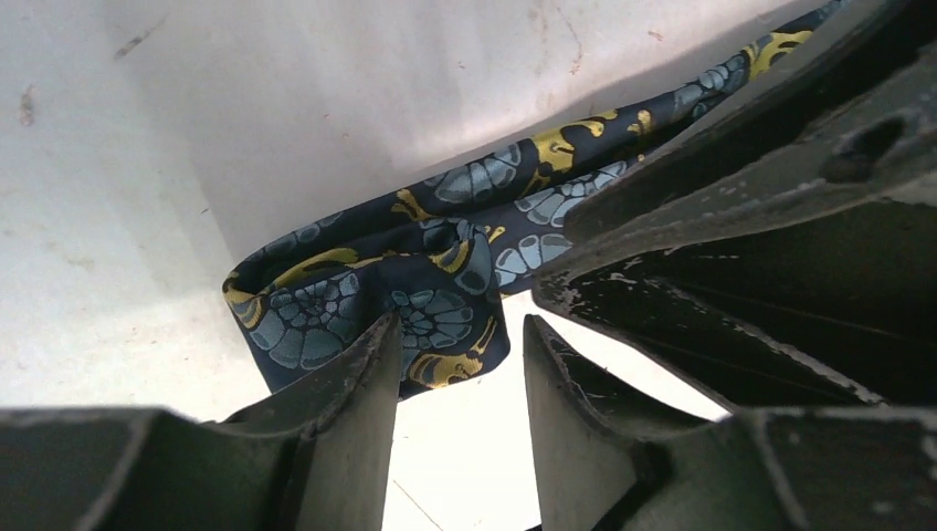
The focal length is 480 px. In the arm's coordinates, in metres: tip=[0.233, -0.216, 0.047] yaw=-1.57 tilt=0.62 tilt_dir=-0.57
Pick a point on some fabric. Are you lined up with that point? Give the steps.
Fabric: pixel (349, 277)
Spot straight below the gripper: (464, 323)
Offset right in the picture ≈ -0.033 m
Offset up in the picture ≈ 0.018 m
Picture right, in the arm's axes = (cos(yaw), sin(yaw)) = (cos(-1.57), sin(-1.57)) = (0.001, -1.000)
Picture up, in the arm's axes = (-sin(yaw), cos(yaw)) = (1.000, 0.001)
Move = offset right * picture right + offset up * picture up = -0.033 * (0.001, -1.000) + 0.018 * (1.000, 0.001) = (0.018, 0.033) m
Goal = tip + move = (0.233, -0.216) + (0.018, 0.033) = (0.251, -0.183) m
Length of the move = sqrt(0.018^2 + 0.033^2) = 0.038 m
Lined up (within 0.02 m)? 0.038 >= 0.02, so no
